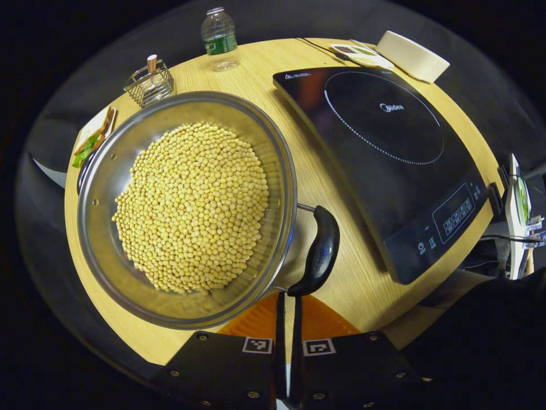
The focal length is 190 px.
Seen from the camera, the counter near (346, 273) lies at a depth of 6.3 inches.
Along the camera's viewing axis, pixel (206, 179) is 7.2 inches out.
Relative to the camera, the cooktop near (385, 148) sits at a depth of 5.4 inches.
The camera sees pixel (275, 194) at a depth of 6.6 inches.
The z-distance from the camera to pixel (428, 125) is 5.5 inches.
